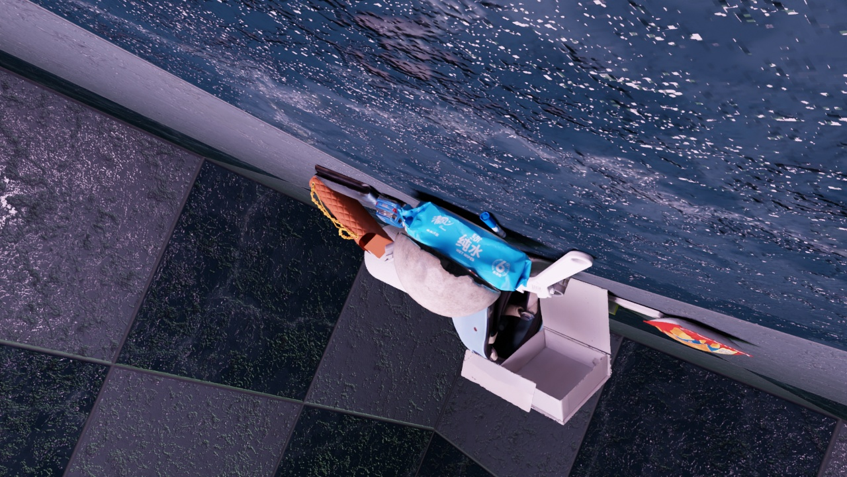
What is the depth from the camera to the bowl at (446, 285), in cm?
91.3
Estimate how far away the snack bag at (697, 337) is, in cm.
107.3
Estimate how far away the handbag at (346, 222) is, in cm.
117.3
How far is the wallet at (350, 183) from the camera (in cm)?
108.1
